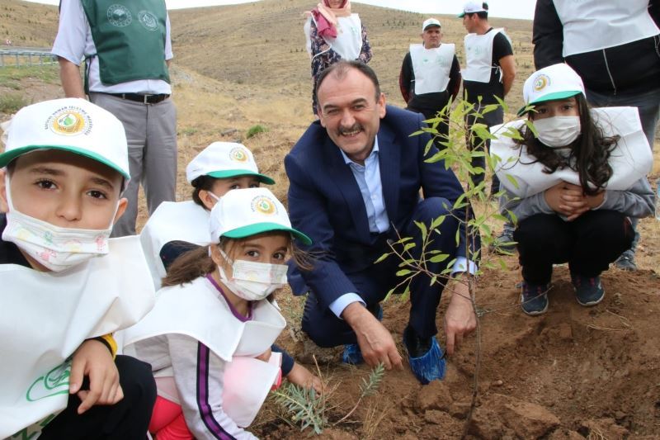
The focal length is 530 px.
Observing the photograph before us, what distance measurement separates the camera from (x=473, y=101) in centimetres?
514

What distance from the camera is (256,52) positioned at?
1727 inches

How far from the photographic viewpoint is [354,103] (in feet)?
7.81

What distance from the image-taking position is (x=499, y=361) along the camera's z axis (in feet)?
8.52

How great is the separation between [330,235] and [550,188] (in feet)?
3.59

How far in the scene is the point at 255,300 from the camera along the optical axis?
2.12 metres

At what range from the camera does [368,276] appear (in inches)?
105

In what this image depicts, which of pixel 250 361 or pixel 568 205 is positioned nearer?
pixel 250 361

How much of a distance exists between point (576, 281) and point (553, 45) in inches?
53.5

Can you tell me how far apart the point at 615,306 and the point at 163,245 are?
2.28 meters

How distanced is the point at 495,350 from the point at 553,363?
0.27 metres

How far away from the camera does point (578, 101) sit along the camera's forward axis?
239 centimetres

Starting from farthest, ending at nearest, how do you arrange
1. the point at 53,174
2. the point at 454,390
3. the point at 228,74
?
the point at 228,74 > the point at 454,390 > the point at 53,174

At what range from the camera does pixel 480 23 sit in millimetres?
5109

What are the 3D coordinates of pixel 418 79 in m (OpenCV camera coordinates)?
(0.92, -1.46, 5.53)

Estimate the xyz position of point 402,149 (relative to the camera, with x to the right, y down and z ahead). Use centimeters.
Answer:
(35, -34, 257)

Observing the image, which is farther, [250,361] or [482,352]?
[482,352]

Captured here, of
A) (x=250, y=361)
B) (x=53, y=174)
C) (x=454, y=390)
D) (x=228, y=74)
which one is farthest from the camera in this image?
(x=228, y=74)

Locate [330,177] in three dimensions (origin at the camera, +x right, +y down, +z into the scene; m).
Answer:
(0.00, -0.20, 2.50)

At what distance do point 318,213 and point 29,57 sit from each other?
21381mm

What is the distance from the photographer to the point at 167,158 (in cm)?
353

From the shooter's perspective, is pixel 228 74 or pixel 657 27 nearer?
pixel 657 27

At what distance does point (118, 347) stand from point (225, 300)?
1.36ft
